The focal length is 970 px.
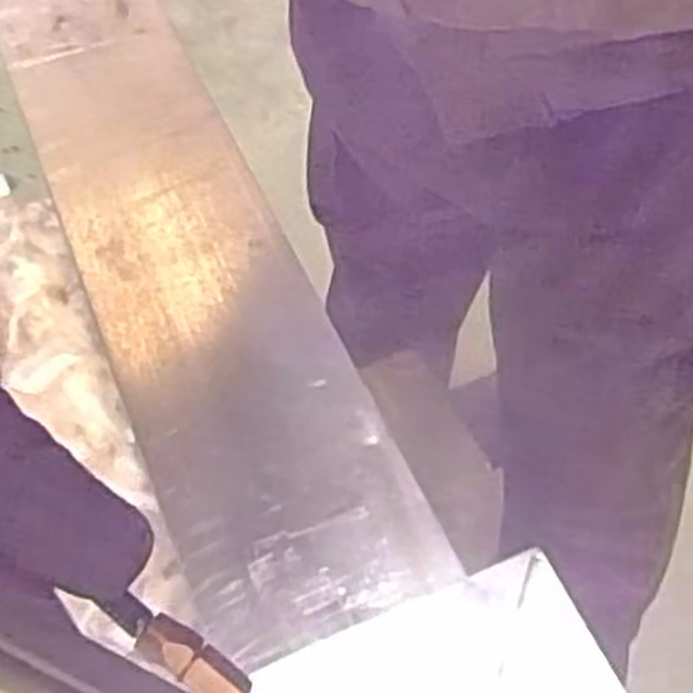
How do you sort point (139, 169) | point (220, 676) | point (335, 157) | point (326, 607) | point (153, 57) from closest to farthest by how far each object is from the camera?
point (220, 676) → point (326, 607) → point (139, 169) → point (153, 57) → point (335, 157)

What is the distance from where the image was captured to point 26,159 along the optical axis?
5.056 feet

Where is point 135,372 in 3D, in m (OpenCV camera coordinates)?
(-0.095, 0.011, 0.433)

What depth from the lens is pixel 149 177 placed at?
19.35 inches

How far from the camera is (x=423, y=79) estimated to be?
0.70 metres

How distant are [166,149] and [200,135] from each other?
2.1 centimetres

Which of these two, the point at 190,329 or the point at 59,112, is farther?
the point at 59,112

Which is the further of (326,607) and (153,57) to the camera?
(153,57)

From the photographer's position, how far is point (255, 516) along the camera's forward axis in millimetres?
395

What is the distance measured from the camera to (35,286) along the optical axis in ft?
2.09

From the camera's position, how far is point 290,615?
37.6 centimetres

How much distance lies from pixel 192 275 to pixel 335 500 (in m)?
0.13

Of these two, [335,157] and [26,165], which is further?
[26,165]

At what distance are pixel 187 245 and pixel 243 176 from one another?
0.169 ft

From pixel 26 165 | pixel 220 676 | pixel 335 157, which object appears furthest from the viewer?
pixel 26 165

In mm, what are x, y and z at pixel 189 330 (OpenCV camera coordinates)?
(-72, -8, 445)

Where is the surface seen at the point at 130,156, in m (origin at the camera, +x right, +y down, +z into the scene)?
(-0.114, -0.100, 0.500)

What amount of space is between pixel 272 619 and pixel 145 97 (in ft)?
0.97

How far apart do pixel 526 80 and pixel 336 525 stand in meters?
0.40

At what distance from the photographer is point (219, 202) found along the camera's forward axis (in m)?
0.48

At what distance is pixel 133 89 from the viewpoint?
20.89 inches

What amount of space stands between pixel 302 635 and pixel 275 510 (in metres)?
0.05

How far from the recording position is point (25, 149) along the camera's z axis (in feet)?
5.04
